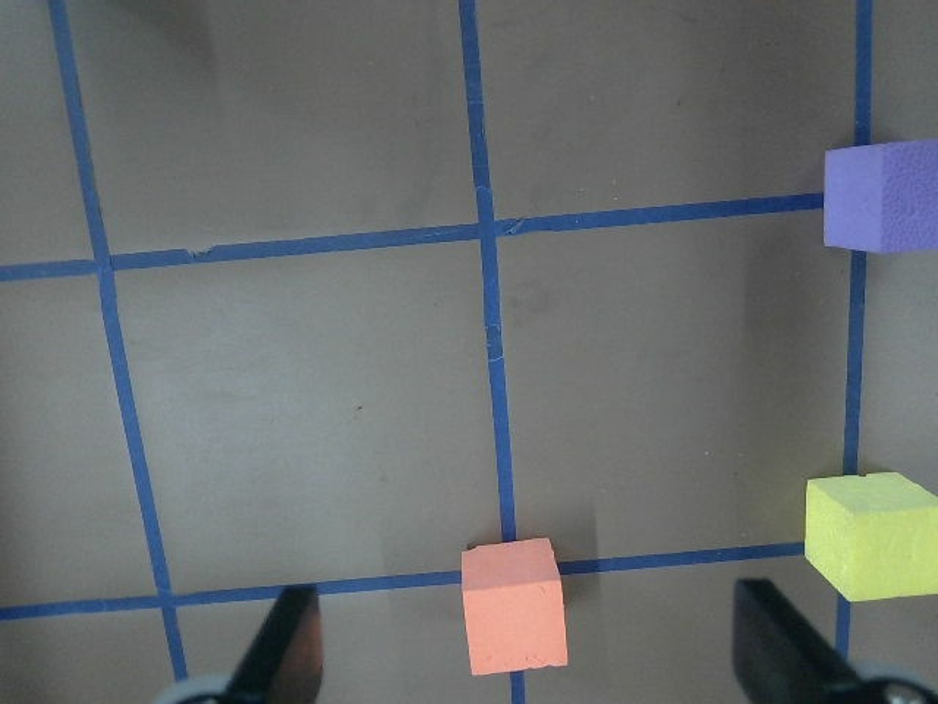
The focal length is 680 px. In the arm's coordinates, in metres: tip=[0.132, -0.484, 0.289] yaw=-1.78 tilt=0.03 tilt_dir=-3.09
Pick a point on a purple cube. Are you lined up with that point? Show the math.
Purple cube: at (881, 187)
Spot straight below the gripper: (487, 375)
Error right in the image ≈ 0.215 m
Error up in the image ≈ 0.110 m
Image right, in the arm's axes = (cos(yaw), sin(yaw)) = (cos(-1.78), sin(-1.78)) = (-0.208, -0.978)
Image up, in the arm's axes = (-sin(yaw), cos(yaw)) = (0.978, -0.208)
Move = error right * image right + error up * image up = 0.215 * (-0.208, -0.978) + 0.110 * (0.978, -0.208) = (0.063, -0.233) m
Goal = tip + move = (0.132, -0.484) + (0.063, -0.233) = (0.195, -0.717) m
Length of the move = sqrt(0.063^2 + (-0.233)^2) = 0.241 m
Lined up (within 0.02 m)? 0.241 >= 0.02, so no
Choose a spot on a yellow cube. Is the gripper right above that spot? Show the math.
Yellow cube: at (871, 527)
Spot straight below the gripper: (487, 375)
Error right in the image ≈ 0.230 m
Error up in the image ≈ -0.090 m
Image right, in the arm's axes = (cos(yaw), sin(yaw)) = (cos(-1.78), sin(-1.78)) = (-0.208, -0.978)
Image up, in the arm's axes = (-sin(yaw), cos(yaw)) = (0.978, -0.208)
Move = error right * image right + error up * image up = 0.230 * (-0.208, -0.978) + (-0.090) * (0.978, -0.208) = (-0.136, -0.206) m
Goal = tip + move = (0.132, -0.484) + (-0.136, -0.206) = (-0.004, -0.690) m
Length of the move = sqrt((-0.136)^2 + (-0.206)^2) = 0.247 m
Lined up (within 0.02 m)? 0.247 >= 0.02, so no
